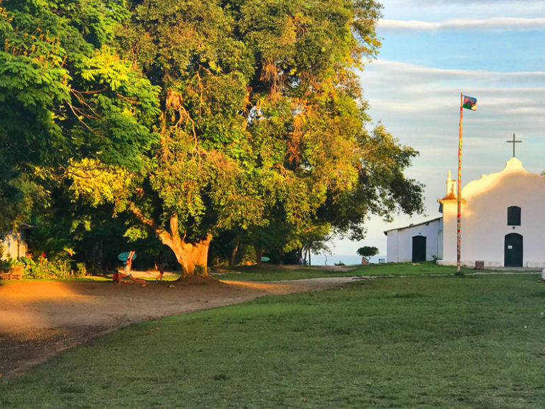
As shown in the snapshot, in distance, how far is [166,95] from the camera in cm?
2794

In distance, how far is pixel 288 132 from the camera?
3076cm

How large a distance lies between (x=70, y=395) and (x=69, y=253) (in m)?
30.5

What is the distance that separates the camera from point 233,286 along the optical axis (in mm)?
30501

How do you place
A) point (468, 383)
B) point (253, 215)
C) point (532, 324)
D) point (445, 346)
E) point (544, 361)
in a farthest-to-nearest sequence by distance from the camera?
point (253, 215), point (532, 324), point (445, 346), point (544, 361), point (468, 383)

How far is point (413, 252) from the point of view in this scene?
211ft

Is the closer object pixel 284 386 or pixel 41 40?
pixel 284 386

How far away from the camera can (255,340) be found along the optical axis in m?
13.5

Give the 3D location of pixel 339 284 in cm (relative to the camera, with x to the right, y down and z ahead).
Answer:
(282, 337, 3255)

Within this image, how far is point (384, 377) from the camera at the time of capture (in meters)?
9.27

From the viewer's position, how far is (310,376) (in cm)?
952

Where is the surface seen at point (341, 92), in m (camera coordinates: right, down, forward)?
(2.97, -4.82, 33.34)

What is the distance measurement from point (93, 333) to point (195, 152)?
1192 cm

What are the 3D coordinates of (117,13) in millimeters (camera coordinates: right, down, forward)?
(-3800, -4673, 18815)

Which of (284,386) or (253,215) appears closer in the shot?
(284,386)

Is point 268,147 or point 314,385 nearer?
point 314,385

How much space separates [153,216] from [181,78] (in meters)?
5.70

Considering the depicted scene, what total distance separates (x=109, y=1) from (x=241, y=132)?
10.5 m

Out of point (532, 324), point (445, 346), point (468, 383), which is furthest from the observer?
point (532, 324)

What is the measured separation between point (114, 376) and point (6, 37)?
26.0ft

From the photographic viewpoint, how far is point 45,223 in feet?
123

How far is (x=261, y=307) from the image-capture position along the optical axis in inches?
820

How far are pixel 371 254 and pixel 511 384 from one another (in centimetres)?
6424
